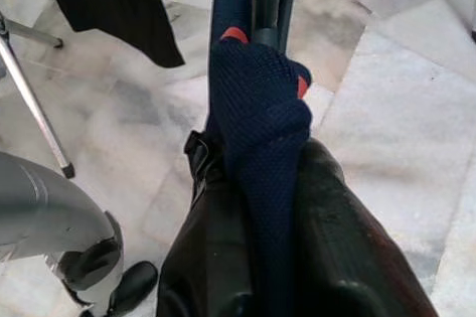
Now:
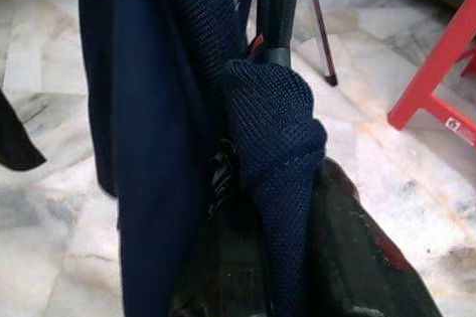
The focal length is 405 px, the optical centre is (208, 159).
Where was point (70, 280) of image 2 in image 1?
[179, 178]
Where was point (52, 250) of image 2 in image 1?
[167, 149]
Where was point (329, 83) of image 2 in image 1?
[474, 40]
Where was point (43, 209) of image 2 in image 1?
[164, 113]
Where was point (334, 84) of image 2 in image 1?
out of view
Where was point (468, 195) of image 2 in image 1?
out of view
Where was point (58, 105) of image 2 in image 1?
[188, 17]
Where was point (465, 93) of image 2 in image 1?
out of view
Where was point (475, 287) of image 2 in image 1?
out of view
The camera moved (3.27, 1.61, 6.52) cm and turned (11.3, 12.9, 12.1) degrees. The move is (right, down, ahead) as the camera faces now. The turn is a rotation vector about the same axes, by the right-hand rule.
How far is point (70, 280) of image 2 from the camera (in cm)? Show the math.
Same point in image 1: (179, 178)
Lens distortion: small
Corrected for the turn = (179, 178) rotated by (-11.3, -12.9, -12.1) degrees = (96, 278)
Shift in x = 96 - 70 = 26 px
Pixels from centre = 96 - 208 = -112 px
Depth = (focal length * move right - pixels from centre * move ahead) / shift = (405 * 3.27 - (-112) * 6.52) / 26 = (1324.35 - (-730.24)) / 26 = 2054.59 / 26 = 79.0 cm
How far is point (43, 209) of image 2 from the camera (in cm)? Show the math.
Same point in image 1: (164, 113)
Lens distortion: small
Corrected for the turn = (164, 113) rotated by (-11.3, -12.9, -12.1) degrees = (68, 213)
Shift in x = 68 - 43 = 25 px
Pixels from centre = 68 - 208 = -140 px
Depth = (focal length * move right - pixels from centre * move ahead) / shift = (405 * 3.27 - (-140) * 6.52) / 25 = (1324.35 - (-912.8)) / 25 = 2237.15 / 25 = 89.5 cm
